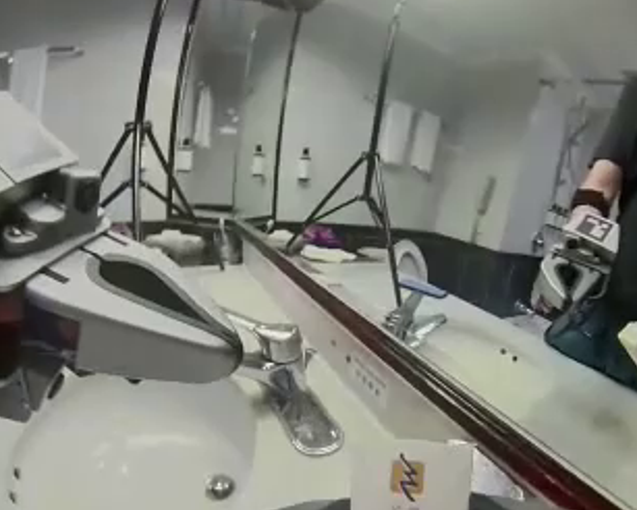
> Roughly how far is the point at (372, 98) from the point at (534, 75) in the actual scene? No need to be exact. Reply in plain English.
Around 38 inches, point to point.
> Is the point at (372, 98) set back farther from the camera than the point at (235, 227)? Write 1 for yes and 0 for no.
1
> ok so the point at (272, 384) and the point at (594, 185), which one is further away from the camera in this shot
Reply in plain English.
Looks like the point at (594, 185).
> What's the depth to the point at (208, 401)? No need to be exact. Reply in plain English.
That's 17 inches.
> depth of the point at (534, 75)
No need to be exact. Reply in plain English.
I'd say 60 inches.
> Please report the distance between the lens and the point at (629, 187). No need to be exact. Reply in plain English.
Around 20 inches.
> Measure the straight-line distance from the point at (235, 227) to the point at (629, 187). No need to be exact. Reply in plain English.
That's roughly 48 inches.
